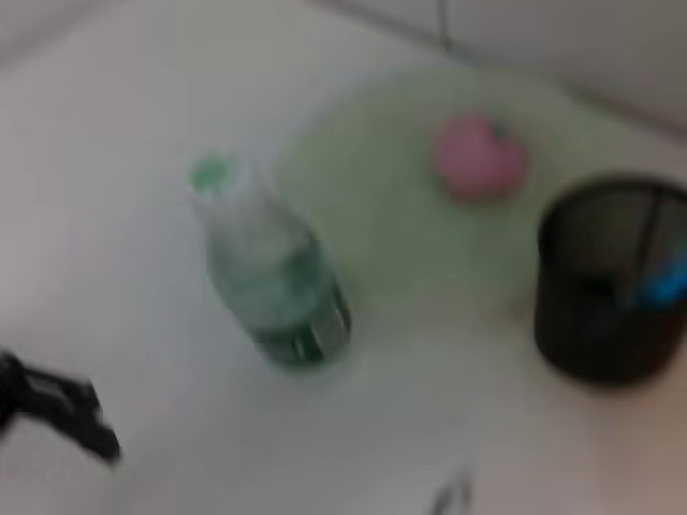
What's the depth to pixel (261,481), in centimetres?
39.3 cm
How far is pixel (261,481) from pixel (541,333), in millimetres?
192 mm
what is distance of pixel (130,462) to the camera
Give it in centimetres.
42.1 cm
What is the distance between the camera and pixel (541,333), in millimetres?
398 mm
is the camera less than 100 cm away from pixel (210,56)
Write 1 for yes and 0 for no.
1
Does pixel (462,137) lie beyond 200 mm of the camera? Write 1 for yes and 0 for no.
1
